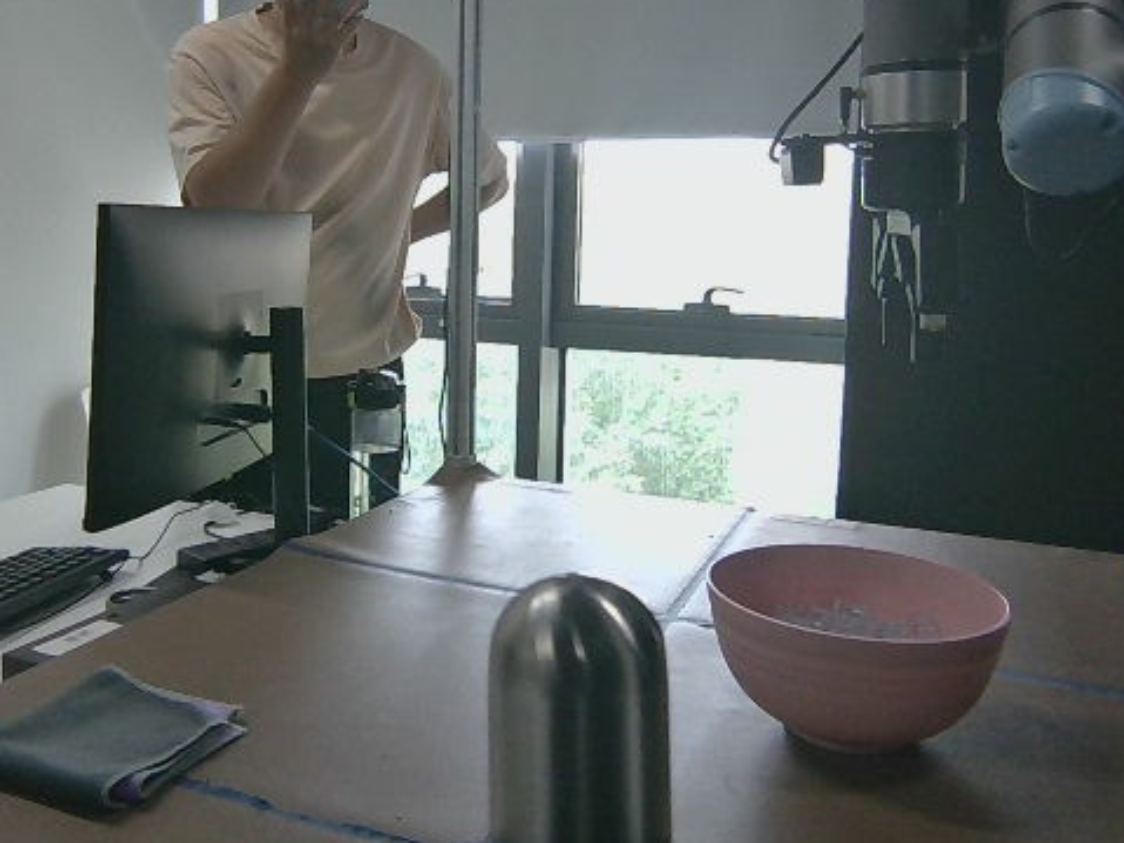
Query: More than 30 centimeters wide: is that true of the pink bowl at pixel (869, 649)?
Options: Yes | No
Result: No
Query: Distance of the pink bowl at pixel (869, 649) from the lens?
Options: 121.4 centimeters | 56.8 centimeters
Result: 56.8 centimeters
